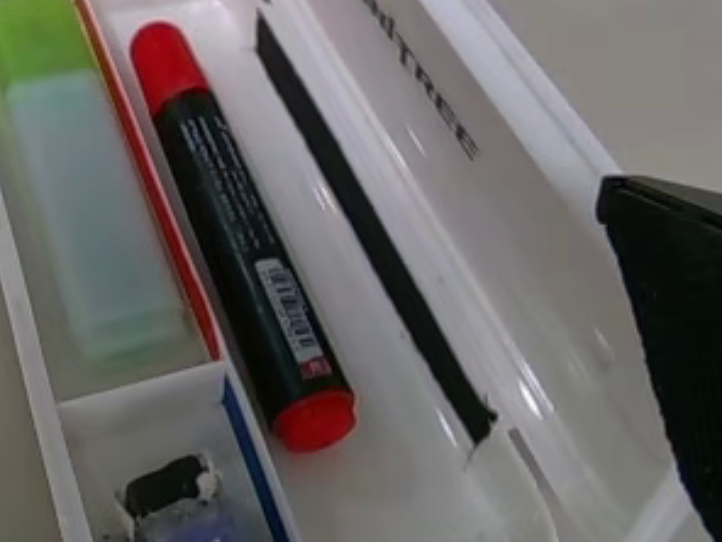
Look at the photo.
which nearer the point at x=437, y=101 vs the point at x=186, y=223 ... the point at x=437, y=101
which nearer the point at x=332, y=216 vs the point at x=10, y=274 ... the point at x=10, y=274
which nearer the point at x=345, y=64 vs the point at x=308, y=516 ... the point at x=308, y=516
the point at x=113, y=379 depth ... 216 millimetres
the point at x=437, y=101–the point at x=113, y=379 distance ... 94 millimetres
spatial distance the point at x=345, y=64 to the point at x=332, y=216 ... 40 millimetres
